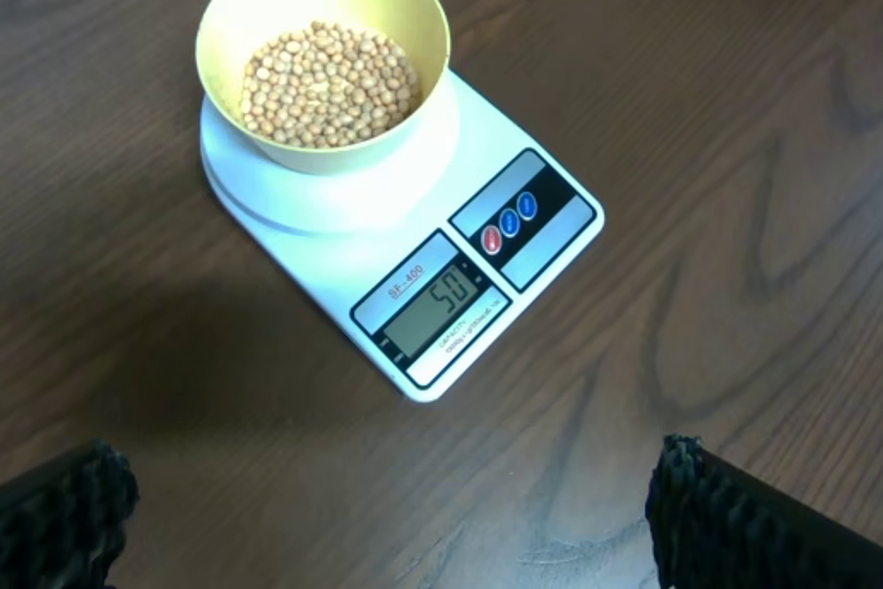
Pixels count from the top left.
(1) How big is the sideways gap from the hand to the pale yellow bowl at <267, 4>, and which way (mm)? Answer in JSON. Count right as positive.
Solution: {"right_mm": -67}
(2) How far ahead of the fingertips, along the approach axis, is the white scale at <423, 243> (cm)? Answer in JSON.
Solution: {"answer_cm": 20.1}
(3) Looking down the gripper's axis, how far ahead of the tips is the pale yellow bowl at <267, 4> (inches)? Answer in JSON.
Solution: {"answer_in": 9.9}
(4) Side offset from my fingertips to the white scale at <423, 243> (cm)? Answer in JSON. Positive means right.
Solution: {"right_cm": 1.5}
